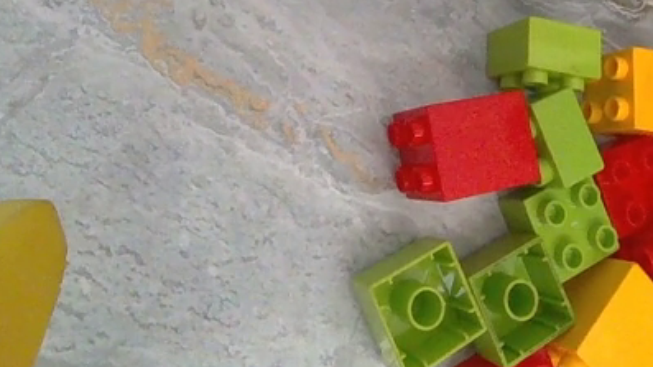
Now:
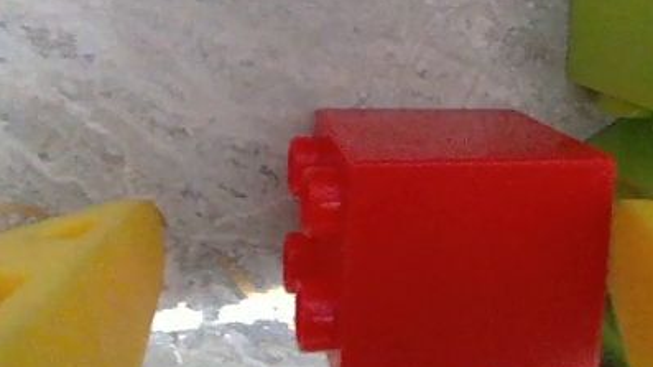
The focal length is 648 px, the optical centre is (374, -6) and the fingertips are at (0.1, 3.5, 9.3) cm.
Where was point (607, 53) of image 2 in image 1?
[503, 52]
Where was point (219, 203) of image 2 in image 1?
[326, 107]
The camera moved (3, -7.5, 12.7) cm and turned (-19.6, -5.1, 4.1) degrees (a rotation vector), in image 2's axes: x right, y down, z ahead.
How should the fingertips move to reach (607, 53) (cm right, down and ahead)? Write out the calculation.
Same point in image 1: (503, 52)
Lens distortion: small
Corrected for the turn = (503, 52) rotated by (19.6, 5.1, -4.1) degrees = (566, -187)
Shift in y = -187 - 53 = -240 px
Pixels from centre = -187 - (-6) = -181 px
Depth = (focal length * move down - pixels from centre * move ahead) / shift = (648 * (-7.5) - (-181) * 12.7) / (-240) = (-4860 - (-2298.7)) / (-240) = -2561.3 / (-240) = 10.7 cm
Right of the camera = (x - centre x) * depth / focal length = (607 - 374) * 10.7 / 648 = 3.8 cm
Down from the camera = (y - centre y) * depth / focal length = (53 - (-6)) * 10.7 / 648 = 1.0 cm
From the fingertips = (right, down, depth) - fingertips = (3.8, 1.0, 10.7) - (0.1, 3.5, 9.3) = (3.7, -2.5, 1.4) cm
Would the fingertips close on that exact spot? no
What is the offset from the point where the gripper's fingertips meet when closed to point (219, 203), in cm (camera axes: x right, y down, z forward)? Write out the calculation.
Same point in image 1: (326, 107)
Lens distortion: small
Corrected for the turn = (326, 107) rotated by (19.6, 5.1, -4.1) degrees = (384, -116)
Shift in y = -116 - 203 = -319 px
Pixels from centre = -116 - (-6) = -110 px
Depth = (focal length * move down - pixels from centre * move ahead) / shift = (648 * (-7.5) - (-110) * 12.7) / (-319) = (-4860 - (-1397)) / (-319) = -3463 / (-319) = 10.9 cm
Right of the camera = (x - centre x) * depth / focal length = (219 - 374) * 10.9 / 648 = -2.6 cm
Down from the camera = (y - centre y) * depth / focal length = (203 - (-6)) * 10.9 / 648 = 3.5 cm
From the fingertips = (right, down, depth) - fingertips = (-2.6, 3.5, 10.9) - (0.1, 3.5, 9.3) = (-2.7, 0.0, 1.6) cm
Would the fingertips close on that exact spot? maybe
